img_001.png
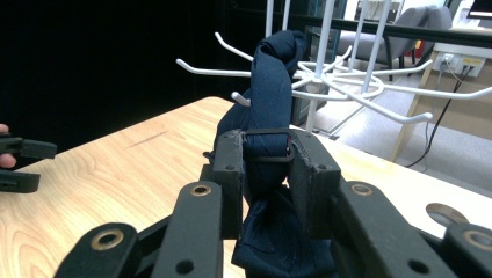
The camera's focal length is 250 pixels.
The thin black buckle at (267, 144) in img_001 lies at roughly 0.110 meters from the camera.
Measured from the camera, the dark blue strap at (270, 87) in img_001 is 0.128 meters away.
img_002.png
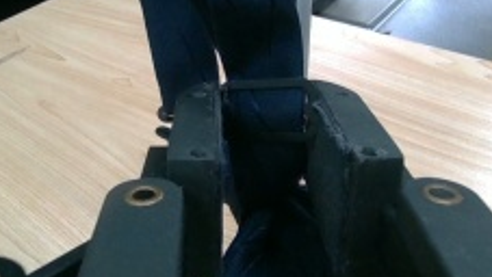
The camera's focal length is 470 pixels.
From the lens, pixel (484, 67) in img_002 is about 0.391 meters away.
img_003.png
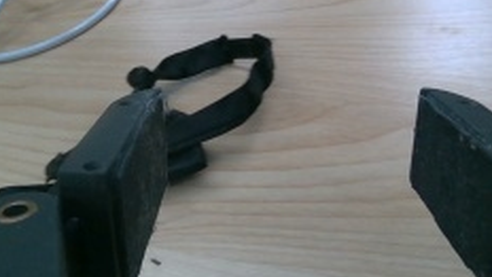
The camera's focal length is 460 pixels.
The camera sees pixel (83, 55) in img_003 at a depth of 0.288 meters.
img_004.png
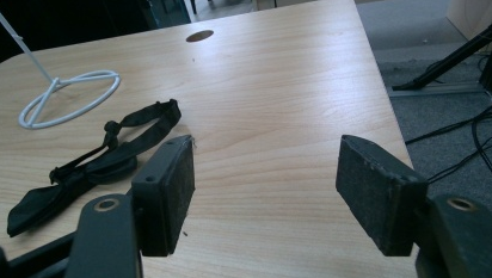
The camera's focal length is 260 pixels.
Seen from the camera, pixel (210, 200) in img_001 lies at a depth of 0.067 meters.
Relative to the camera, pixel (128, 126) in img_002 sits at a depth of 0.350 meters.
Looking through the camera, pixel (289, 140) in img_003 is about 0.208 meters away.
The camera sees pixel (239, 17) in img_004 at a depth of 0.473 meters.
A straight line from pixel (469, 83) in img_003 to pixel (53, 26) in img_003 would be 0.271 meters long.
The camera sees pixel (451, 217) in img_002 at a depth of 0.067 meters.
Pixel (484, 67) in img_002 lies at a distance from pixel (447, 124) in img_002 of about 0.087 meters.
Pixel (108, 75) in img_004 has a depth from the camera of 0.366 meters.
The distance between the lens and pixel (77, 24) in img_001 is 0.839 meters.
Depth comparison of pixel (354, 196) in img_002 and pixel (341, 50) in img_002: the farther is pixel (341, 50) in img_002.
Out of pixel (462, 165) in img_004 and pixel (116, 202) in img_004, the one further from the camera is pixel (462, 165) in img_004.
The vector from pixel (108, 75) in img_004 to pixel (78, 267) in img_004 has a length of 0.375 meters.
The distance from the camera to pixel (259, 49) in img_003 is 0.229 meters.
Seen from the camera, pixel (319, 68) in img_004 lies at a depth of 0.273 meters.
